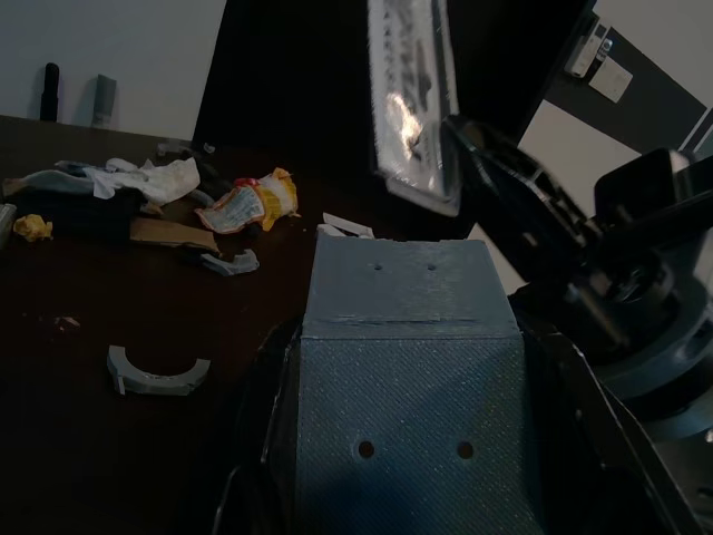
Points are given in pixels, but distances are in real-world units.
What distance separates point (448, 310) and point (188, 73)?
895 millimetres

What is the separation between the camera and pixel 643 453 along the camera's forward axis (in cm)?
6.5

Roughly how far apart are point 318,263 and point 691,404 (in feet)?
0.481

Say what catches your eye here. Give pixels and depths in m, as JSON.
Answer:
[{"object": "panel", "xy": [403, 369], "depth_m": 0.089}, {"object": "curved grey clip", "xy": [158, 385], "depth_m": 0.291}]

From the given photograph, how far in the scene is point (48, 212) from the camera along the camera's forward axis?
0.403 m

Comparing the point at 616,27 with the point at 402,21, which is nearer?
the point at 402,21

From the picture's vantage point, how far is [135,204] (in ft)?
1.442

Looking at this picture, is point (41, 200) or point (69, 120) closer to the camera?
point (41, 200)

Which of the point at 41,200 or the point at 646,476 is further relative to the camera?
the point at 41,200

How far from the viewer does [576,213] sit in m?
0.161

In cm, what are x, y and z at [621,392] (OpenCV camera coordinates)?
(9.1, 4.5, 16.0)

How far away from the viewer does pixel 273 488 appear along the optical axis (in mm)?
66

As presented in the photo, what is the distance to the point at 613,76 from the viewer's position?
3.602 feet

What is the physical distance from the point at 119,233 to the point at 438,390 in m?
0.424

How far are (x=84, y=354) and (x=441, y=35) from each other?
0.956ft

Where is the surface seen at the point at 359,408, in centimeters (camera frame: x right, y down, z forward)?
(-0.1, 2.7, 8.6)

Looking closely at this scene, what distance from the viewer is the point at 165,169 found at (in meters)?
0.546

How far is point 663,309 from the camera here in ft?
0.502
